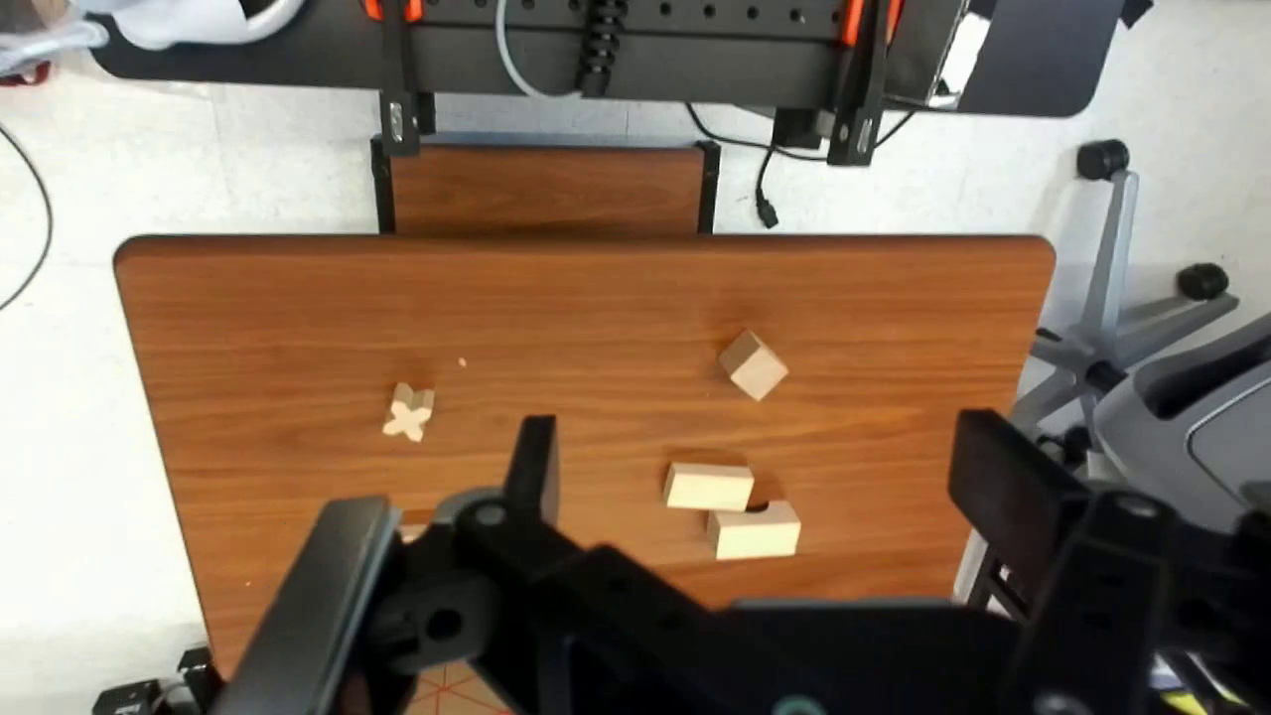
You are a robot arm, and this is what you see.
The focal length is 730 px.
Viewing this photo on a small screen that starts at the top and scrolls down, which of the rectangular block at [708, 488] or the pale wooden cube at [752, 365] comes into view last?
the rectangular block
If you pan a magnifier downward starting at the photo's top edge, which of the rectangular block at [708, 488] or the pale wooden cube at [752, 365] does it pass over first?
the pale wooden cube
